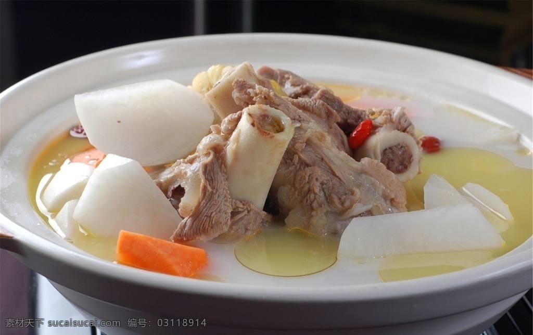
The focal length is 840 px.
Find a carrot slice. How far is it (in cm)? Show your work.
Location: (159, 254)
Opposite edges: (117, 246), (204, 264)
Size in the image = sqrt((204 - 117)^2 + (264 - 246)^2) = 89 px
Real size ≈ 4.2 cm
Distance = focal length * real size / size in the image = 840 * 4.2 / 89 = 39.6 cm
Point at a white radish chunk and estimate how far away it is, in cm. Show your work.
Location: (417, 233)
Opposite edges: (340, 240), (492, 227)
Size in the image = sqrt((492 - 340)^2 + (240 - 227)^2) = 153 px
Real size ≈ 7.5 cm
Distance = focal length * real size / size in the image = 840 * 7.5 / 153 = 41.2 cm
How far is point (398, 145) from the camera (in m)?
0.470
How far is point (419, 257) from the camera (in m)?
0.412
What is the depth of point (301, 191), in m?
0.426
